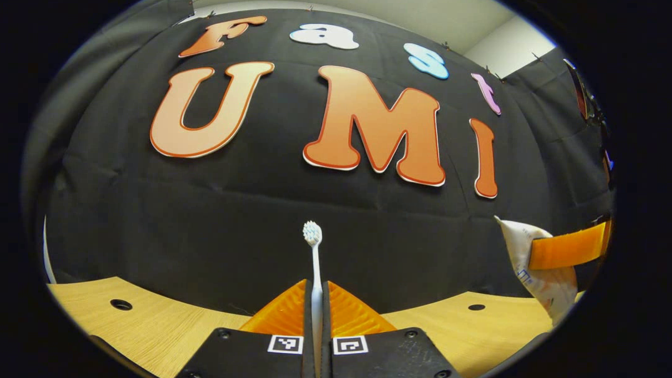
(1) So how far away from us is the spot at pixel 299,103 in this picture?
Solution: It's 16.2 inches away.
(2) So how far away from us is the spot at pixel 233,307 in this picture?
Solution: It's 12.4 inches away.
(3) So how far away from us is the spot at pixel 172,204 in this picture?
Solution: It's 12.2 inches away.
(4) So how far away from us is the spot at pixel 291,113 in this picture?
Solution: It's 15.9 inches away.
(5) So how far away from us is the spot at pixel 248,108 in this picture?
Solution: It's 14.9 inches away.
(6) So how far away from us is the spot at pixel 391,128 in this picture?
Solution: It's 18.2 inches away.
